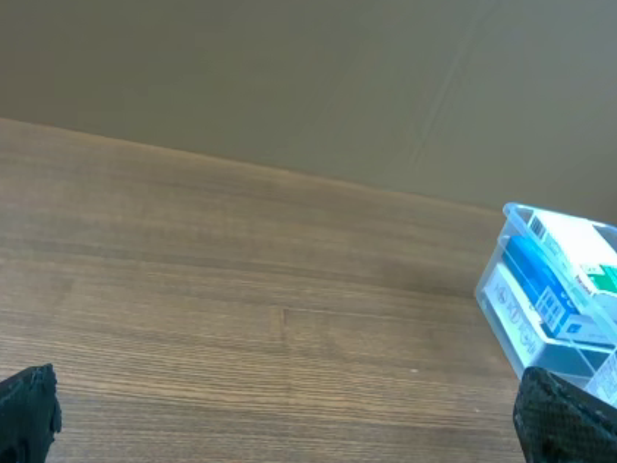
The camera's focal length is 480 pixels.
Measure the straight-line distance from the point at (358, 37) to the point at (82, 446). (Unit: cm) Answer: 48.6 centimetres
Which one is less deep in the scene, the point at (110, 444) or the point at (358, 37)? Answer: The point at (110, 444)
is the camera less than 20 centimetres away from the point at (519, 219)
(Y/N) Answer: N
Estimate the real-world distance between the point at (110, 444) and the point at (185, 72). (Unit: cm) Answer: 42.1 centimetres
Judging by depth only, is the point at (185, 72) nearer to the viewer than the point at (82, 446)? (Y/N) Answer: N
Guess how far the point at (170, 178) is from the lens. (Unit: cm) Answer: 52.8 centimetres
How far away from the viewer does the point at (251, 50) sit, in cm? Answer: 54.2 centimetres
